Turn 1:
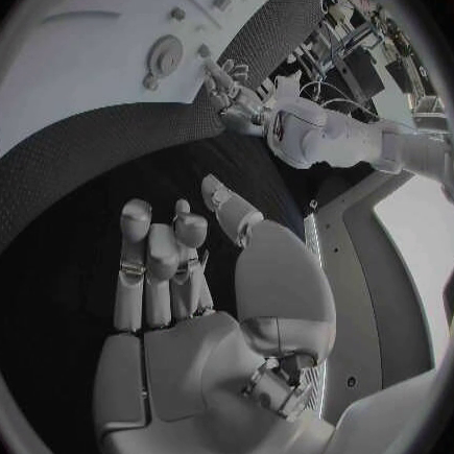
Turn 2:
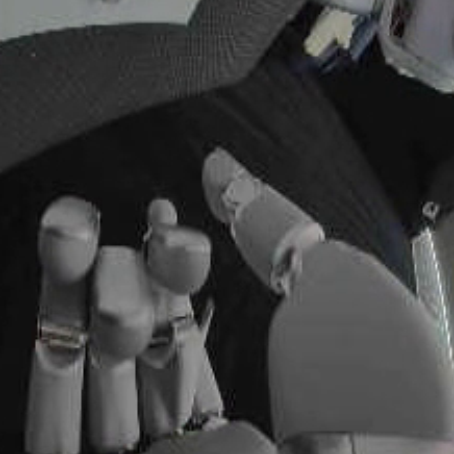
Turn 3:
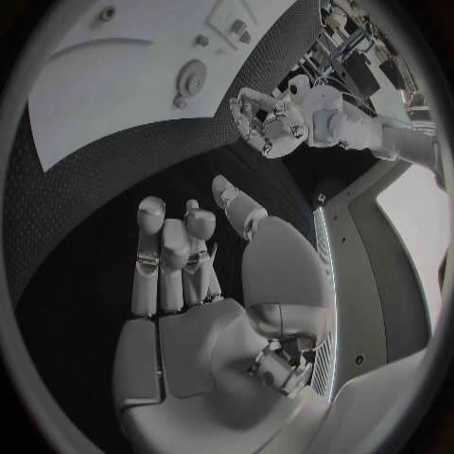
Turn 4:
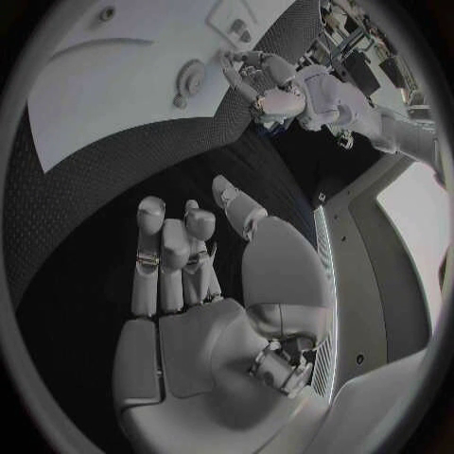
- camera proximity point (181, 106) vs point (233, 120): point (181, 106)
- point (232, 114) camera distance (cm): 39.0
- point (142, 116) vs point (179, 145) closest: point (142, 116)
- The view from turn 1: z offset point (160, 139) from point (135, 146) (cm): 6.8
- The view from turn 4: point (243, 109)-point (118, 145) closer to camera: point (118, 145)
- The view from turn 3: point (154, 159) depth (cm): 25.6
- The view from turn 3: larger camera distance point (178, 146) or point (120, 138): point (178, 146)
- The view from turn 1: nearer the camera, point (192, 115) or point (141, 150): point (141, 150)
